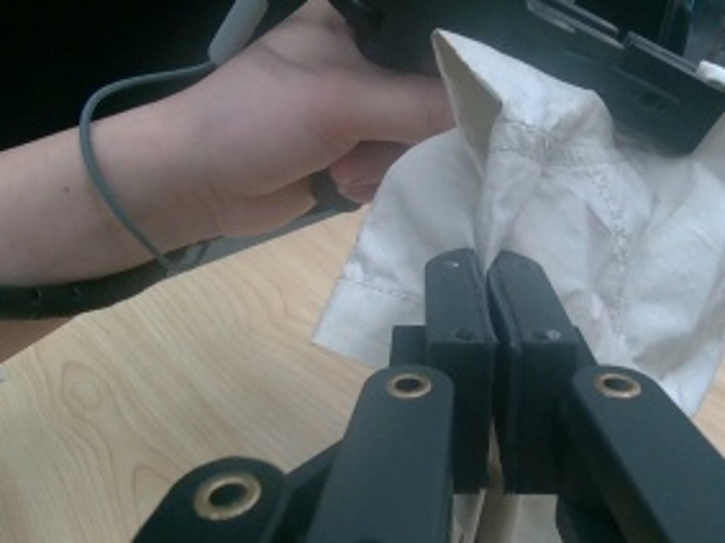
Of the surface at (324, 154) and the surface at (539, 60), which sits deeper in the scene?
the surface at (324, 154)

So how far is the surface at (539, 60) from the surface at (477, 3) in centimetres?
roughly 2.3 centimeters

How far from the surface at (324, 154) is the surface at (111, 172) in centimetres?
roughly 6.8 centimeters

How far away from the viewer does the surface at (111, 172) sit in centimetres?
roughly 19.0 centimeters

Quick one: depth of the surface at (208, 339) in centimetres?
roughly 35.7 centimeters

